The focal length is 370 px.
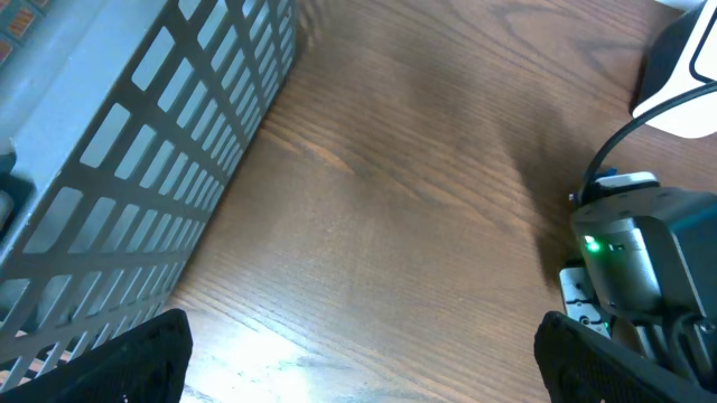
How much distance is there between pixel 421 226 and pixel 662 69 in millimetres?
312

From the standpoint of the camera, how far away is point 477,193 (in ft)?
1.285

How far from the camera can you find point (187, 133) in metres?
0.220

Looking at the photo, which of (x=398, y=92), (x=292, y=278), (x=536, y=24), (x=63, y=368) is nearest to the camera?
(x=63, y=368)

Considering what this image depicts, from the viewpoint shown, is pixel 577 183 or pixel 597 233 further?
pixel 577 183

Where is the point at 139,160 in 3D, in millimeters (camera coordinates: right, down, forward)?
(-110, -21, 180)

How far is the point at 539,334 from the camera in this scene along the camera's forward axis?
0.316 feet

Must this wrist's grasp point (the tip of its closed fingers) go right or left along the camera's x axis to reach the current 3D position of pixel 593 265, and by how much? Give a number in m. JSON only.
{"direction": "right", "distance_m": 0.136}

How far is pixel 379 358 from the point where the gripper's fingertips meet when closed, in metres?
0.288

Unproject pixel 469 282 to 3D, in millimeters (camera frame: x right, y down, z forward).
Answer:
(113, 83, 377)

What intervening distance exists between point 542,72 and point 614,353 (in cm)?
42.8

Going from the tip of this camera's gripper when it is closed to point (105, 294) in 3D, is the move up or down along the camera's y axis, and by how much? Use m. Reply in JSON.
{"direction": "down", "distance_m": 0.022}

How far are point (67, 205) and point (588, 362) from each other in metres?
0.185

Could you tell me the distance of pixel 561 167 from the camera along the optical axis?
0.406m

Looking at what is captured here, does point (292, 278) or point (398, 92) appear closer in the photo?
point (292, 278)

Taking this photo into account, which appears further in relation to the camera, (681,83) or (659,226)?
(681,83)

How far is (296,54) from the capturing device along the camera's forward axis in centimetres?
39.6

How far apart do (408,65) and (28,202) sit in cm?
36.2

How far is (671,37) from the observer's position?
0.401 m

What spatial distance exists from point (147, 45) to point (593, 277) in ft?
0.842

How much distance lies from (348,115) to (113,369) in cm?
34.5

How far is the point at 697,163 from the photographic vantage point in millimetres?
424

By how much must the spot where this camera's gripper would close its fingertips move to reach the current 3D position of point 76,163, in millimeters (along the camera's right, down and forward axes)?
(-106, -48, 41)

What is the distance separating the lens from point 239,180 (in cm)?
36.8

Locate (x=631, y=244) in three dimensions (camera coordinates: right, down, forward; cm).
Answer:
(14.2, 2.2, 18.9)

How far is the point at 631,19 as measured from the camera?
0.448 metres

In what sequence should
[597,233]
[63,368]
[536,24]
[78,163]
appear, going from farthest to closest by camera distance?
1. [536,24]
2. [597,233]
3. [78,163]
4. [63,368]
